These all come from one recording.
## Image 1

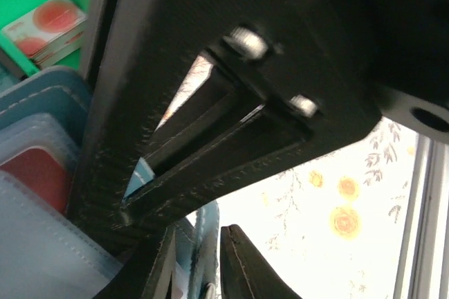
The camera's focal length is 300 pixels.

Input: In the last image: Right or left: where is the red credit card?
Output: left
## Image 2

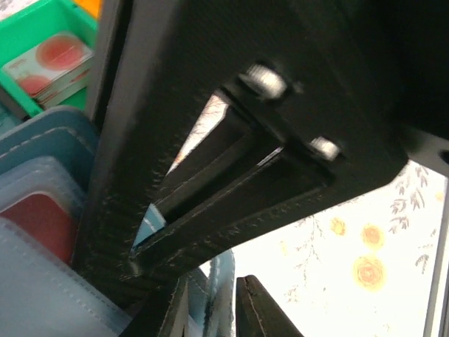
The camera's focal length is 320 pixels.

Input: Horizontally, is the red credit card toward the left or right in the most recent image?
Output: left
